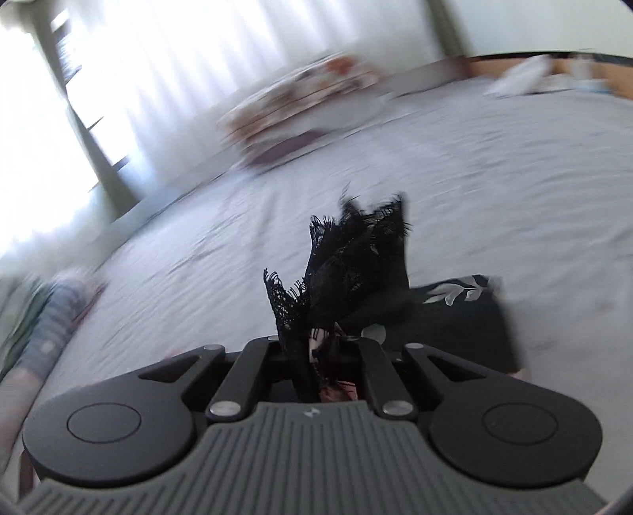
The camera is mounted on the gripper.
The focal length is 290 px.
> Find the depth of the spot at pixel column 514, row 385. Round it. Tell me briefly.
Roughly 6 cm from the viewpoint.
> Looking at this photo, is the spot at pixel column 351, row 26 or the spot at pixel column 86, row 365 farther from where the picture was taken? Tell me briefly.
Looks like the spot at pixel column 351, row 26.
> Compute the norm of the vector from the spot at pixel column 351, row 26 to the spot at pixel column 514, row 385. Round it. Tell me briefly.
It's about 174 cm.
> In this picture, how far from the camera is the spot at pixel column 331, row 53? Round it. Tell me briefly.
Roughly 134 cm.
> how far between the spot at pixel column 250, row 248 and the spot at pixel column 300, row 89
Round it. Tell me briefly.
Just about 78 cm.
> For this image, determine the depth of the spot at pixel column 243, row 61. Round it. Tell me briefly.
Estimated at 133 cm.
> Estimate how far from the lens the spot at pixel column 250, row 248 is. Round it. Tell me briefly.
59 cm or so.
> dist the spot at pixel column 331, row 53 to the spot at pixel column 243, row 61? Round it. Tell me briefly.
It's about 47 cm.
